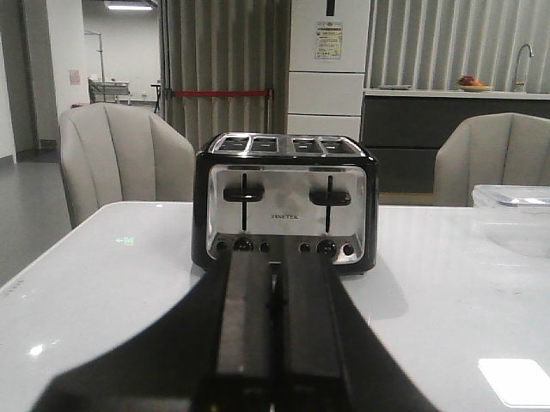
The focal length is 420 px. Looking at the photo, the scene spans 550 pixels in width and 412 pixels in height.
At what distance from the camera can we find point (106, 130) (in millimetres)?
1518

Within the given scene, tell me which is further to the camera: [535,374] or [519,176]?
[519,176]

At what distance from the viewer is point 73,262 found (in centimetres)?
62.5

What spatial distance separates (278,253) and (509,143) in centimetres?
140.8

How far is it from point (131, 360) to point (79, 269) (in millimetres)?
600

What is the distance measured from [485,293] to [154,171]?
51.93 inches

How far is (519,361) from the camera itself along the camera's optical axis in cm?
42.8

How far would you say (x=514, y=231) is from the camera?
29.43 inches

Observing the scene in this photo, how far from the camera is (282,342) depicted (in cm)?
7.9

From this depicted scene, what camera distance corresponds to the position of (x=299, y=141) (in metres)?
0.719

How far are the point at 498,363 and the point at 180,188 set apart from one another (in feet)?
4.525

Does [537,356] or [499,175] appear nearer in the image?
[537,356]

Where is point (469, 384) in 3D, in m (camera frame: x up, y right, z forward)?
(-0.183, 0.180, 0.395)

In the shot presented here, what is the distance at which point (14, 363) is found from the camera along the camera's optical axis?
40.4 cm

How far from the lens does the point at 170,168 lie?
163.7 cm

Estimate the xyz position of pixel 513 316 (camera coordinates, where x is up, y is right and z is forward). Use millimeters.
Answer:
(-156, 287, 513)

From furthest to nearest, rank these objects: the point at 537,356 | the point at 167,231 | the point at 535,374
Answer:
the point at 167,231, the point at 537,356, the point at 535,374

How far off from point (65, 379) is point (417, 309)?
1.688ft

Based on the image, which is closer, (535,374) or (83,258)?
(535,374)

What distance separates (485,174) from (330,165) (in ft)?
4.330

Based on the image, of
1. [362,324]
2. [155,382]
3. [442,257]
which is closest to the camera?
[155,382]

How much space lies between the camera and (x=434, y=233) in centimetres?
78.2

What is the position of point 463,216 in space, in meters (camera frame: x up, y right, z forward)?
(-0.062, 0.390, 0.881)
